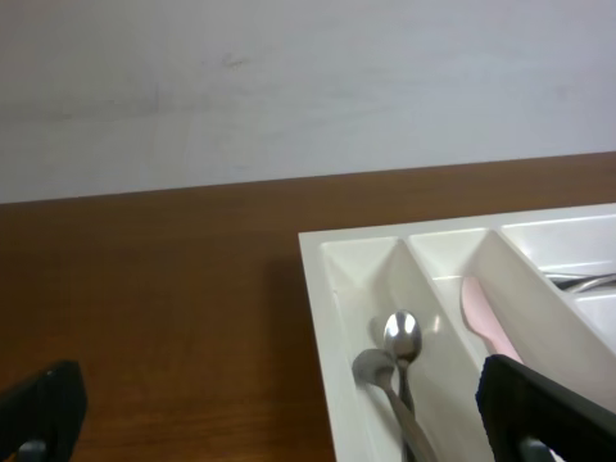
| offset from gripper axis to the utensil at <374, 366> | Right by 65mm / down by 149mm. |
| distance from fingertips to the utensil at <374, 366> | 228mm. |
